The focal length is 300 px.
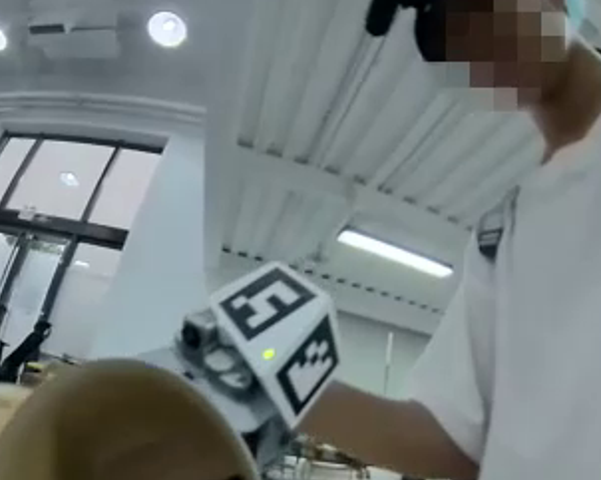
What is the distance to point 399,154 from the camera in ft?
7.709

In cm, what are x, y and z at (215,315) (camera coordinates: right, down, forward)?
(-5.4, 4.8, 18.6)

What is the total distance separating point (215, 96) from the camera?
188.1 cm

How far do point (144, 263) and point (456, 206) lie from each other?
373.4cm

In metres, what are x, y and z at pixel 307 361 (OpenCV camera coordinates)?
(0.006, 0.069, 0.165)

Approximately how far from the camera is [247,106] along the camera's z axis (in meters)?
2.229

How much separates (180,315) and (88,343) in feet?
4.580

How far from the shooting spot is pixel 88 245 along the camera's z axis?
394.1 centimetres

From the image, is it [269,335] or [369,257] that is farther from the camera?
[369,257]

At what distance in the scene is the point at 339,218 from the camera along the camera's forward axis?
3143 millimetres

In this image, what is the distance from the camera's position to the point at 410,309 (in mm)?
4797

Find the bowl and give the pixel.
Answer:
[96, 445]

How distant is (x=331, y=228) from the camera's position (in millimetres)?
3362

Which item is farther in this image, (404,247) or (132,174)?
(132,174)

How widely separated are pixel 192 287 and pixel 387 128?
118.04 inches

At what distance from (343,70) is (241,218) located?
199.4 cm

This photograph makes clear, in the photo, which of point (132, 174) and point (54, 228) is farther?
point (132, 174)

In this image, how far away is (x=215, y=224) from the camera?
3172 mm
